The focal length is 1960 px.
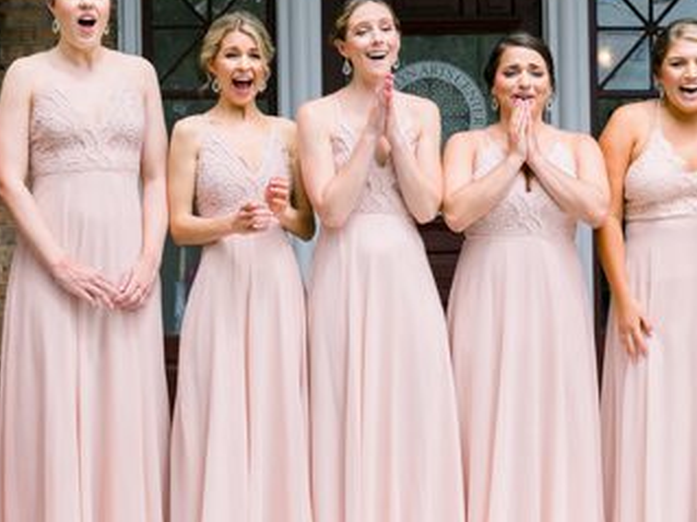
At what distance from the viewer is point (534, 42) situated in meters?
6.30

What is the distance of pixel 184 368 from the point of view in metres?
6.21

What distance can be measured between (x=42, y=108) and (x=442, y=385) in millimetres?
1503

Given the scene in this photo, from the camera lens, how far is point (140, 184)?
21.7 ft

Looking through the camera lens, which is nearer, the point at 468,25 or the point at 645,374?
the point at 645,374

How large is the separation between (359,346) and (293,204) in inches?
20.3

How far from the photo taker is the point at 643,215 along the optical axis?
250 inches

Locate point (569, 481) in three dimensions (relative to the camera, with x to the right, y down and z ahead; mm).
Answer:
(711, 713, 6295)

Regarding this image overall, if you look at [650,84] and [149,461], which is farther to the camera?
[650,84]

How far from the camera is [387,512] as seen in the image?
6178 mm

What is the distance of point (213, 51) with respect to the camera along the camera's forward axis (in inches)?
245

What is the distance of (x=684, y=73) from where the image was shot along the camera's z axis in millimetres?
6289

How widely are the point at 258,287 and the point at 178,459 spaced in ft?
1.94

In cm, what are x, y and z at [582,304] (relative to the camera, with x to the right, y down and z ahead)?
(76, 14, 636)

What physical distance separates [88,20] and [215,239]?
2.51 feet

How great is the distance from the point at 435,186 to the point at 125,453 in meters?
1.27

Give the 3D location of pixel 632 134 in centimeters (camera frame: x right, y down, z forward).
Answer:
(93, -42, 639)

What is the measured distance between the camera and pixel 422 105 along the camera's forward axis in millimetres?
6333

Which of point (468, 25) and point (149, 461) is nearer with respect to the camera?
point (149, 461)

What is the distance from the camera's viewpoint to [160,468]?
6120 millimetres

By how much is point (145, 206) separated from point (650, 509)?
1879 millimetres
